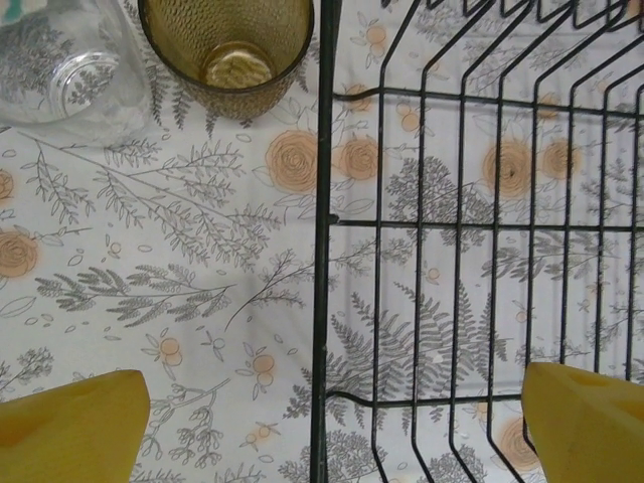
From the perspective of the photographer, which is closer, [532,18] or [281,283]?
[281,283]

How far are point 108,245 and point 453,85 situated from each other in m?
0.245

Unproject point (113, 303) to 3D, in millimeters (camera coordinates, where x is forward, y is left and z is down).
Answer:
(233, 127, 37)

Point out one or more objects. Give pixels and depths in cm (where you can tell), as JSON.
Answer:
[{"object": "amber cup", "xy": [226, 45], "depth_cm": 23.9}, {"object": "clear tumbler", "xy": [65, 70]}]

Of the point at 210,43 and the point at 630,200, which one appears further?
the point at 630,200

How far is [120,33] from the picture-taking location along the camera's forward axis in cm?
23.2

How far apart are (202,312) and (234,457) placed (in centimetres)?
9.4

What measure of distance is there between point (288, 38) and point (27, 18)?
155 millimetres

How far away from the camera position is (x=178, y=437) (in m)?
0.239

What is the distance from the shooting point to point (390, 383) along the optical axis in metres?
0.260

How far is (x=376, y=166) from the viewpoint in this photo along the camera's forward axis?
0.845 ft

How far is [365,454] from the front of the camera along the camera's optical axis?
0.258 m

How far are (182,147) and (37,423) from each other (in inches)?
7.63

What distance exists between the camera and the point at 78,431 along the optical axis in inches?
2.79

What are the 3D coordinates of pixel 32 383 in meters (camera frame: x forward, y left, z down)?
(0.226, 0.171, 0.083)

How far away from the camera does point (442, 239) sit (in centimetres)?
26.5

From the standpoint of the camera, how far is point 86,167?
23.0 centimetres

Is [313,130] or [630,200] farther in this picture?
[630,200]
